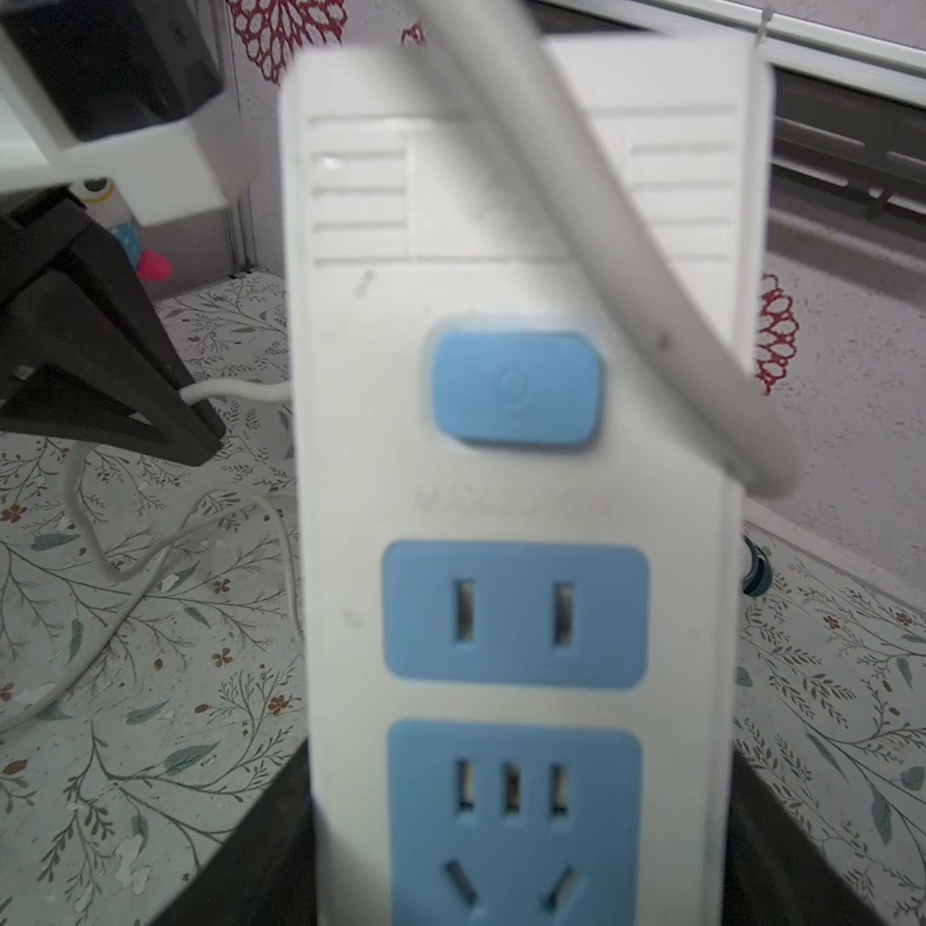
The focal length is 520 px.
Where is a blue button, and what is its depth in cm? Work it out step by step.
Position in the image: (518, 383)
Opposite edges: (432, 386), (601, 390)
Apparent size = sqrt((601 - 432)^2 + (390 - 386)^2) = 169 px
Physical size ≈ 1.9 cm
Distance = focal length * physical size / apparent size = 520 * 1.9 / 169 = 5.8 cm
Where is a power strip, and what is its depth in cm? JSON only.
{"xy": [524, 503], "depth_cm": 6.1}
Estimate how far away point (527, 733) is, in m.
0.06
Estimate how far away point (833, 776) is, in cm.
41.9
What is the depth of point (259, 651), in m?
0.41
